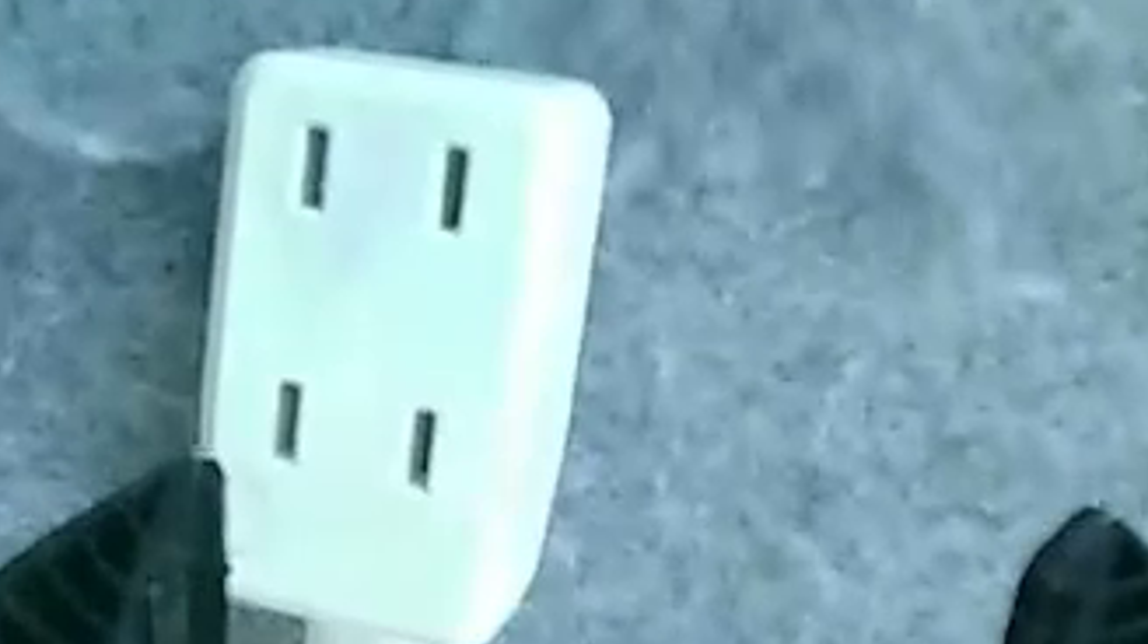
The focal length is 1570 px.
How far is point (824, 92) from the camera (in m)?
0.143
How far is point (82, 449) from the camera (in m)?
0.150
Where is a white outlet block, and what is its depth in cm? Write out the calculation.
Pixel: (404, 337)
Edge pixels: (207, 348), (571, 398)
Size in the image = sqrt((571 - 207)^2 + (398 - 348)^2) = 367 px
Real size: about 3.2 cm
Depth = focal length * real size / size in the image = 1570 * 3.2 / 367 = 13.7 cm
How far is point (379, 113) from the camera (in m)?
0.130
